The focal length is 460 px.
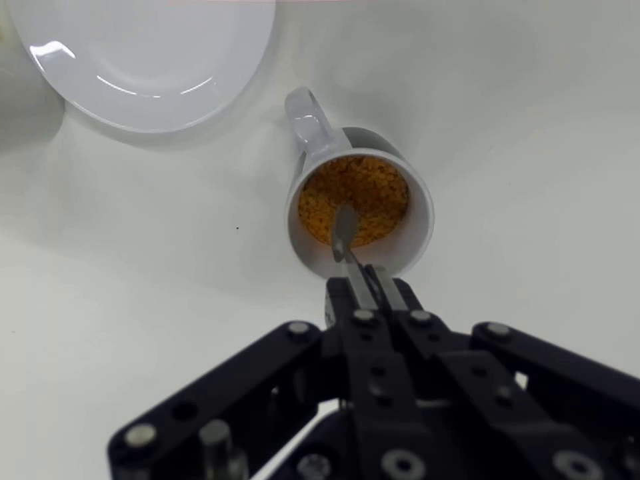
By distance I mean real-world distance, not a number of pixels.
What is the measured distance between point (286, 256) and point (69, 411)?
0.971ft

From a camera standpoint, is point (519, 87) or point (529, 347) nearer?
point (529, 347)

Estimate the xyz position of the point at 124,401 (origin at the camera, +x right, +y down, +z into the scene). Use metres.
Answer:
(-0.202, 0.166, 0.453)

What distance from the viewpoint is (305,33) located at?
0.33 meters

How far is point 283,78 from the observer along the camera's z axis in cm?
33.8

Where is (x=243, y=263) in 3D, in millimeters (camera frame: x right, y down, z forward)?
(-67, 21, 396)

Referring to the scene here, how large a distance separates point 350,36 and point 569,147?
0.18 meters

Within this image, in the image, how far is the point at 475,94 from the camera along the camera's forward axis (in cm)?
34.4

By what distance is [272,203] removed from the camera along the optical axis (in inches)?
14.75

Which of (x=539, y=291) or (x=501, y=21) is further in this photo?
(x=539, y=291)

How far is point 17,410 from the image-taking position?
458 mm

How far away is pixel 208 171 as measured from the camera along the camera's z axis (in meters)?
0.36

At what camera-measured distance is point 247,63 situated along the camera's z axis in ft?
1.05

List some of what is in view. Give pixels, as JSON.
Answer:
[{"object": "metal spoon", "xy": [345, 227]}]

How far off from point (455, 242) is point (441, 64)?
5.49 inches

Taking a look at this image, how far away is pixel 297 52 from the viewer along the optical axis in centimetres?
33.1

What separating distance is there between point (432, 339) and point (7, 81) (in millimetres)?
309

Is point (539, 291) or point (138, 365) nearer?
point (539, 291)
